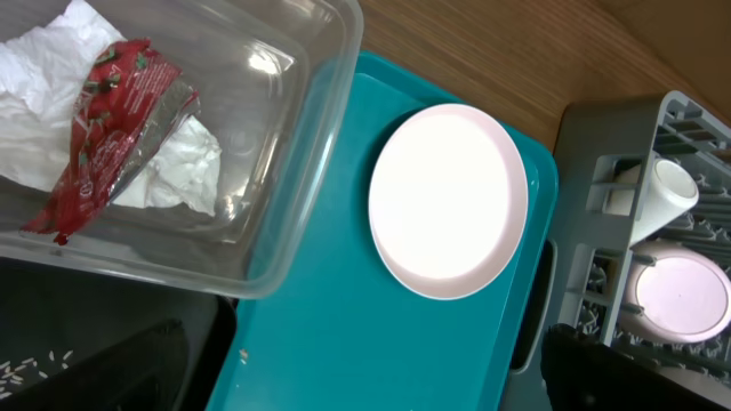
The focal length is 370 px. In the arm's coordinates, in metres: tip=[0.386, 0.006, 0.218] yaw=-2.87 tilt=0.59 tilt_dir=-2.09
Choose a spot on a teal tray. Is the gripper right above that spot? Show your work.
Teal tray: at (356, 346)
Going straight down, the gripper lands at: (269, 253)
Error right in the picture ~ 0.098 m
Error up in the picture ~ -0.111 m
Picture right, in the arm's axes = (cos(yaw), sin(yaw)) = (cos(-2.87), sin(-2.87)) = (-0.963, -0.268)
Picture up, in the arm's axes = (-sin(yaw), cos(yaw)) = (0.268, -0.963)
Move = error right * picture right + error up * picture up = 0.098 * (-0.963, -0.268) + (-0.111) * (0.268, -0.963) = (-0.124, 0.081) m
Goal = tip + move = (0.386, 0.006) + (-0.124, 0.081) = (0.262, 0.087) m
Length of the move = sqrt((-0.124)**2 + 0.081**2) = 0.148 m
Lined up (within 0.02 m)? 0.148 >= 0.02, so no
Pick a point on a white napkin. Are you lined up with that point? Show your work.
White napkin: at (47, 57)
Going straight down, the gripper lands at: (269, 253)
Error right in the picture ~ -0.116 m
Error up in the picture ~ 0.113 m
Picture right, in the arm's axes = (cos(yaw), sin(yaw)) = (cos(-2.87), sin(-2.87)) = (-0.963, -0.268)
Picture up, in the arm's axes = (-sin(yaw), cos(yaw)) = (0.268, -0.963)
Move = error right * picture right + error up * picture up = -0.116 * (-0.963, -0.268) + 0.113 * (0.268, -0.963) = (0.142, -0.078) m
Goal = tip + move = (0.386, 0.006) + (0.142, -0.078) = (0.528, -0.072) m
Length of the move = sqrt(0.142**2 + (-0.078)**2) = 0.162 m
Lined up (within 0.02 m)? 0.162 >= 0.02, so no
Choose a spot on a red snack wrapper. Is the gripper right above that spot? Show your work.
Red snack wrapper: at (135, 102)
Going straight down, the gripper lands at: (269, 253)
Error right in the picture ~ -0.069 m
Error up in the picture ~ 0.087 m
Picture right, in the arm's axes = (cos(yaw), sin(yaw)) = (cos(-2.87), sin(-2.87)) = (-0.963, -0.268)
Picture up, in the arm's axes = (-sin(yaw), cos(yaw)) = (0.268, -0.963)
Move = error right * picture right + error up * picture up = -0.069 * (-0.963, -0.268) + 0.087 * (0.268, -0.963) = (0.090, -0.065) m
Goal = tip + move = (0.386, 0.006) + (0.090, -0.065) = (0.476, -0.059) m
Length of the move = sqrt(0.090**2 + (-0.065)**2) = 0.111 m
Lined up (within 0.02 m)? 0.111 >= 0.02, so no
